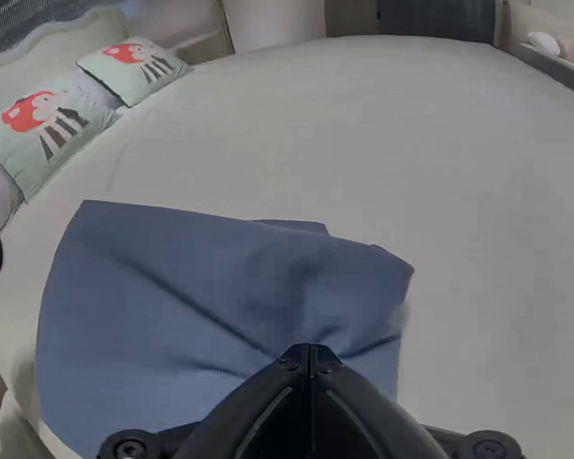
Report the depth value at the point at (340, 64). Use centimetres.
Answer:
approx. 51.1 cm
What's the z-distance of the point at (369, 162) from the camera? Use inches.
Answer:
approx. 8.5 in
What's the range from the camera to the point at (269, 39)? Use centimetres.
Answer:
approx. 219.4 cm
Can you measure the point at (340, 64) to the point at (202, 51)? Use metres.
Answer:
approx. 2.041 m
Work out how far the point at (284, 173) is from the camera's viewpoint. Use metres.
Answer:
approx. 0.230 m
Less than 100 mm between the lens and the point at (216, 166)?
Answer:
no
